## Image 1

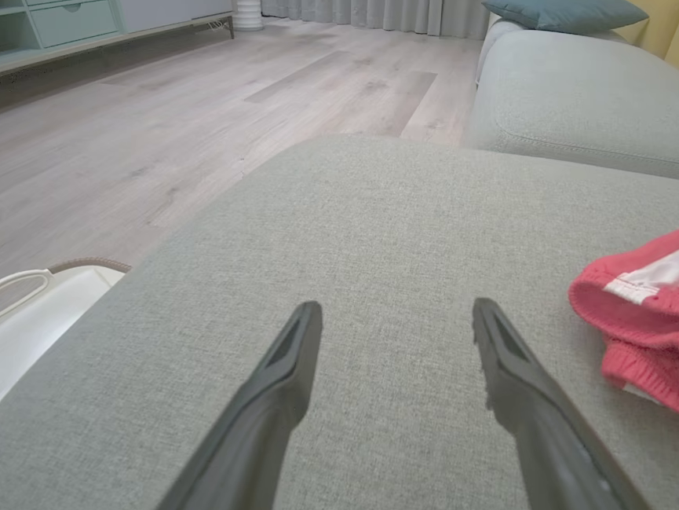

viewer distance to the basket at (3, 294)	0.57 m
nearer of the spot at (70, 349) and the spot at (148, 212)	the spot at (70, 349)
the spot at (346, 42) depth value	2.88 m
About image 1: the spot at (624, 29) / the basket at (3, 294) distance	2.17 m
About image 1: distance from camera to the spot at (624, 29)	1.50 m
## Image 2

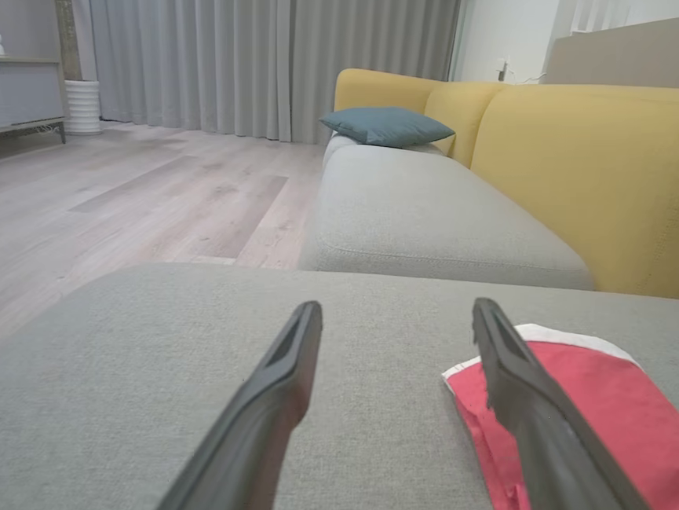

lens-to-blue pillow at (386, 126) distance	1.70 m
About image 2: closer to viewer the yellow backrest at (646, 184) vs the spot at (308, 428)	the spot at (308, 428)
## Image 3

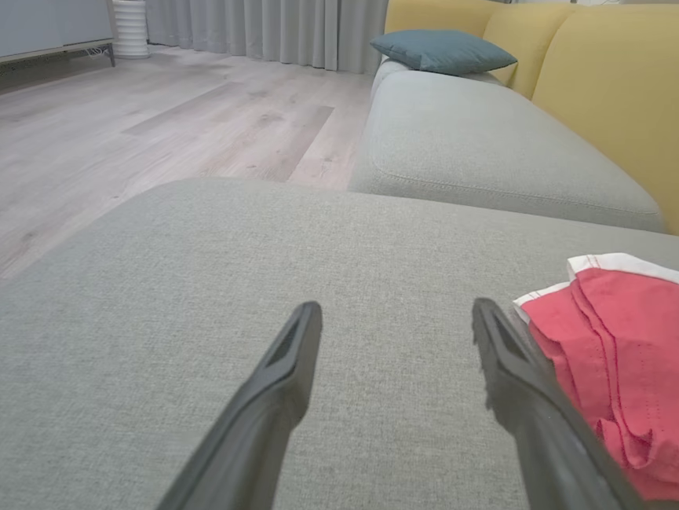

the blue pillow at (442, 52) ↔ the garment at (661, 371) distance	1.64 m
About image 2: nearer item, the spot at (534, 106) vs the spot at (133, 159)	the spot at (534, 106)
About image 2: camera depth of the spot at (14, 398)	0.29 m
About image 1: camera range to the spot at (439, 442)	0.17 m
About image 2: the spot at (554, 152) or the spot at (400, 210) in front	the spot at (400, 210)
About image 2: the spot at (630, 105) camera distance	0.72 m
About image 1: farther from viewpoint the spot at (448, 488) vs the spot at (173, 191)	the spot at (173, 191)
